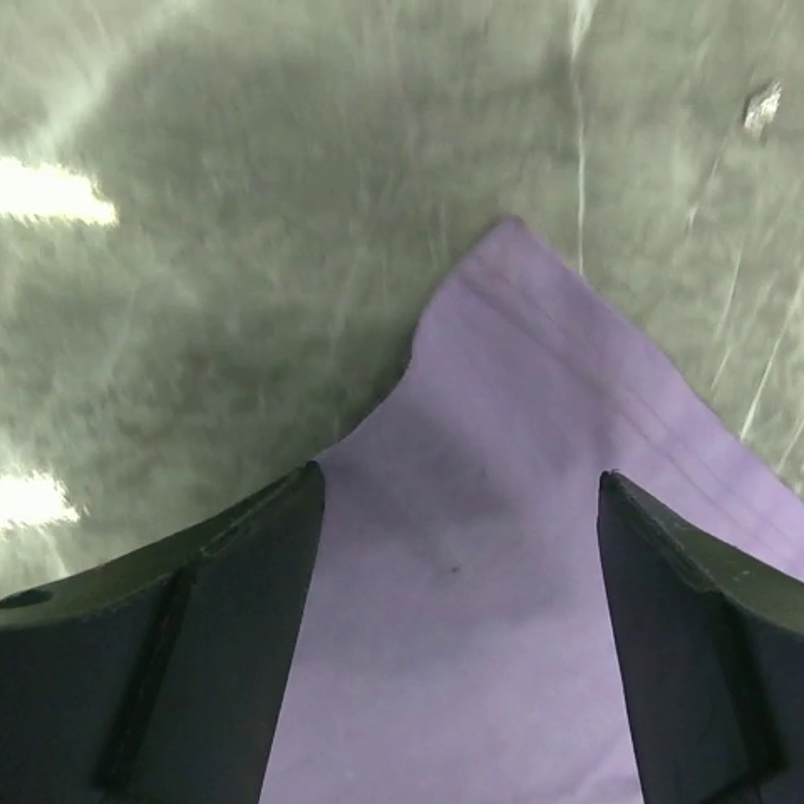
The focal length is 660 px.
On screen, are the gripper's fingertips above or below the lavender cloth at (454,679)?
above
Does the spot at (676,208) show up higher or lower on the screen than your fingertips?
higher
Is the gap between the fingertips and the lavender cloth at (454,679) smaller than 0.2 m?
yes
